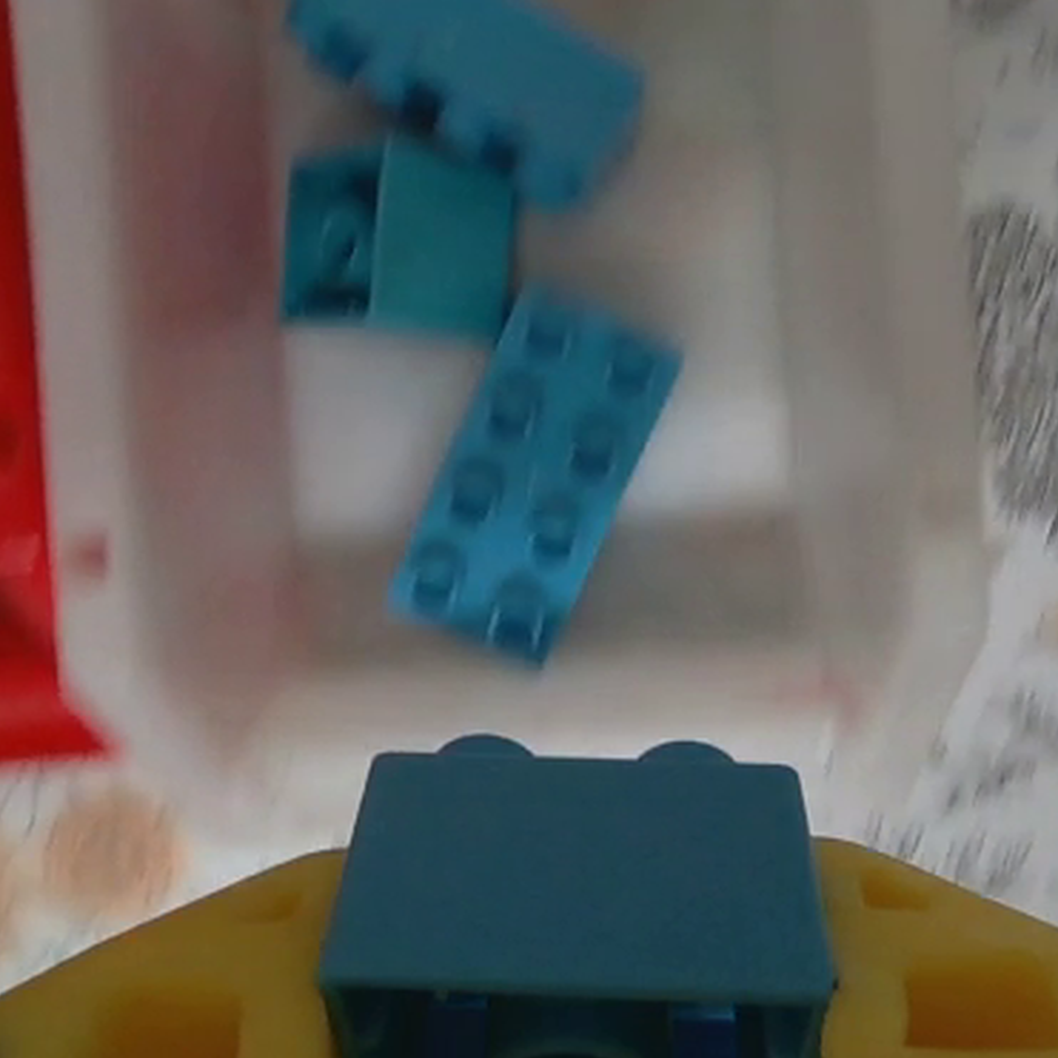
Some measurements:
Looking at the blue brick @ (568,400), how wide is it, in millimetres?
31 mm.
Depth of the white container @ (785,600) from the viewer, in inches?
8.6 in.
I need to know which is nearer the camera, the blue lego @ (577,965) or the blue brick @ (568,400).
The blue lego.
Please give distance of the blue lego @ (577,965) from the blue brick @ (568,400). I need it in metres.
0.142 m.
